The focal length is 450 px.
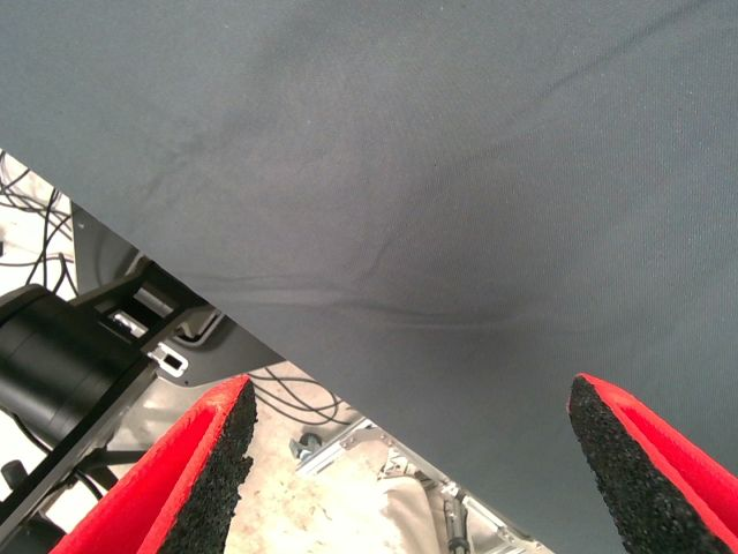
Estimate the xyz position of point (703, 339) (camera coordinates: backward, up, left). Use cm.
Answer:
(-24.0, -3.0, -18.2)

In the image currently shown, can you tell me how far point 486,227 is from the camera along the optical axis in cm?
22.7

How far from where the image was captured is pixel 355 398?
0.277 m

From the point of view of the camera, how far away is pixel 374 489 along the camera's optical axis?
153.5cm

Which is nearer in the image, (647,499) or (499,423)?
(647,499)

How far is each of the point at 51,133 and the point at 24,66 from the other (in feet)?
0.102

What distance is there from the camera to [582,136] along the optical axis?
206 millimetres

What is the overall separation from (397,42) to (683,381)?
0.785 feet

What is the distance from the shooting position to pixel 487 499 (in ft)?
0.979

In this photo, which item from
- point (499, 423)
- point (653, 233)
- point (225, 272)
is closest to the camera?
point (653, 233)

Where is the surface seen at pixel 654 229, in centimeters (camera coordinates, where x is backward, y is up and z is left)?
(-21.9, 2.8, -14.1)

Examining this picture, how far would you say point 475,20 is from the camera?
0.190 metres

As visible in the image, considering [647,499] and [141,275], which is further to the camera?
[141,275]

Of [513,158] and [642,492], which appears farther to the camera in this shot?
[513,158]

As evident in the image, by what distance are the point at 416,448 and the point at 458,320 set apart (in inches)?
3.78

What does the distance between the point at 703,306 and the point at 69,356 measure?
55.5 cm

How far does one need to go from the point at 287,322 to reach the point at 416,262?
3.29 inches

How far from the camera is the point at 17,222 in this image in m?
1.180

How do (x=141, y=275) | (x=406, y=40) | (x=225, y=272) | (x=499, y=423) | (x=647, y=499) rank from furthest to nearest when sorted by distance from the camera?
(x=141, y=275)
(x=499, y=423)
(x=225, y=272)
(x=406, y=40)
(x=647, y=499)

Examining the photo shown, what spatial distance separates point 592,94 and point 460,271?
10.2cm

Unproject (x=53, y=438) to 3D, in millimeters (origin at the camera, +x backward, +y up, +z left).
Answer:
(-466, -162, 337)

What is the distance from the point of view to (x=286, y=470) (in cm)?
154.9

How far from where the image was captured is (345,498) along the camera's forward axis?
1.572 m
